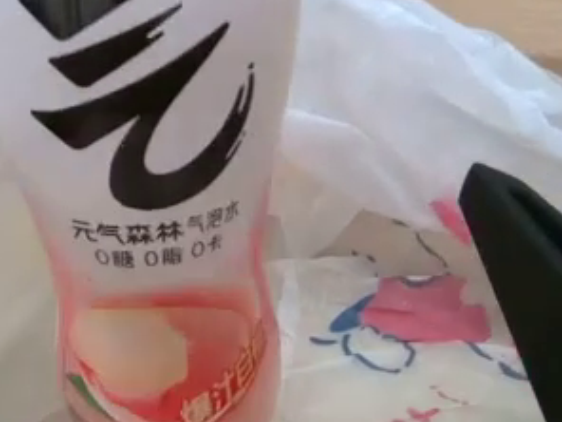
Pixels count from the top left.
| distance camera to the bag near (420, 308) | 9.9in. |
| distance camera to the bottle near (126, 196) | 4.4in. |
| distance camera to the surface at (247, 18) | 4.1in. |
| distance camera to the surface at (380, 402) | 8.7in. |
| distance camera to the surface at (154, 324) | 5.5in. |
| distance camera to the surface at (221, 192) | 4.8in. |
